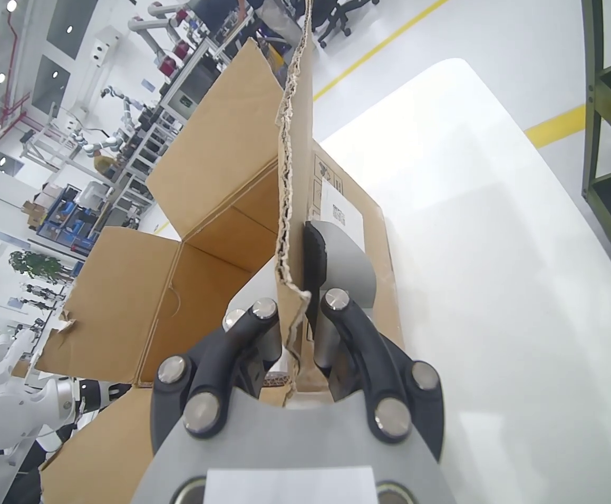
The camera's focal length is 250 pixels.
> Say the depth of point (550, 222). Round it. Spell it out.
Twenty-three centimetres.
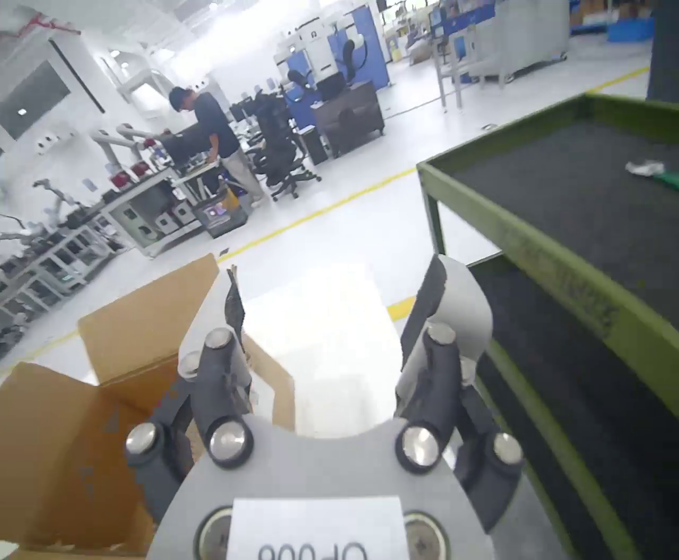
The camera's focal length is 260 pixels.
> Say the depth of point (279, 294). Round it. Spell it out.
Sixty-nine centimetres.
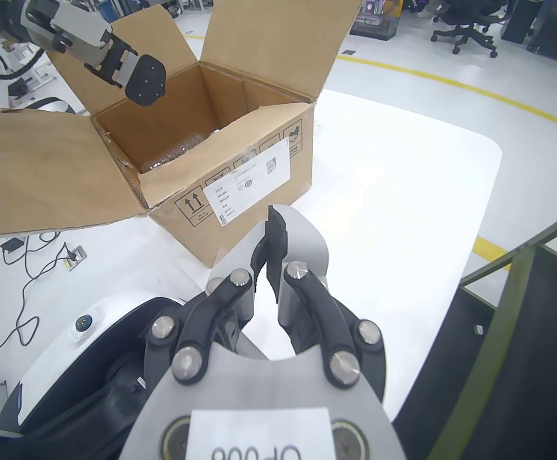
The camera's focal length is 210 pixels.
> Say the depth of point (199, 202). Round it. Spell it out.
Twenty-four centimetres.
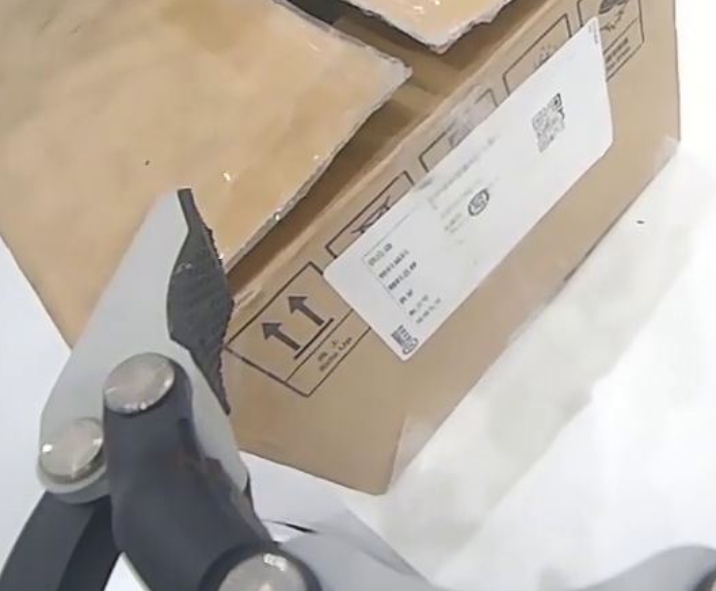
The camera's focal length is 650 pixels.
> Say the depth of point (441, 130). Round it. Spell it out.
Nineteen centimetres.
